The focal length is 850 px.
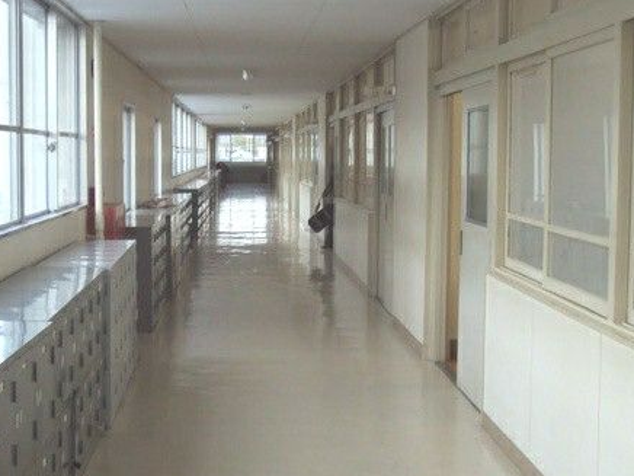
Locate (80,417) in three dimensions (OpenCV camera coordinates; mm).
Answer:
(-1130, 855, 4030)

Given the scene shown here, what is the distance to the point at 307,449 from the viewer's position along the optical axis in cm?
458

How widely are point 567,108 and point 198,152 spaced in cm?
2155

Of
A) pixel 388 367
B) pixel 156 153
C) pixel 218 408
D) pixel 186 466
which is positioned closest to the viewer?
pixel 186 466

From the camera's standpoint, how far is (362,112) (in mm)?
10335

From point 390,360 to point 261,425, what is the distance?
1.88 meters

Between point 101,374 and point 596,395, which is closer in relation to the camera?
point 596,395

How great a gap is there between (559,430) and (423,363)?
2.70m

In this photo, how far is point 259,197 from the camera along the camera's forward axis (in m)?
30.7

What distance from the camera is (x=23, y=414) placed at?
9.74ft

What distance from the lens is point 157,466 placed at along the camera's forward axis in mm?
4274

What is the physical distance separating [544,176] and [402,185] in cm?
337

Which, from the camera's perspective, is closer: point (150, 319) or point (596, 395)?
point (596, 395)

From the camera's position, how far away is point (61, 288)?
4203 millimetres

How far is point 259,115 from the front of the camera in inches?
855

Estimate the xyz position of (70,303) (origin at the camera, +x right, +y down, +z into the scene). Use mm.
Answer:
(-1143, 304, 3892)

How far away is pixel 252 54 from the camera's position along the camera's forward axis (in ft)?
29.3

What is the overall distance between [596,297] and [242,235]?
1293 cm

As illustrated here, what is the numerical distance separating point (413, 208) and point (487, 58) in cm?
232

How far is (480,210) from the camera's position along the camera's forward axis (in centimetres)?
553

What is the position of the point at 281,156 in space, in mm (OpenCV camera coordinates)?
(-1201, -2730, 28399)

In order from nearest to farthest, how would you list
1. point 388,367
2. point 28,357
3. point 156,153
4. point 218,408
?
point 28,357 → point 218,408 → point 388,367 → point 156,153

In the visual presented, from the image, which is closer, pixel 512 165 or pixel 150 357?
pixel 512 165
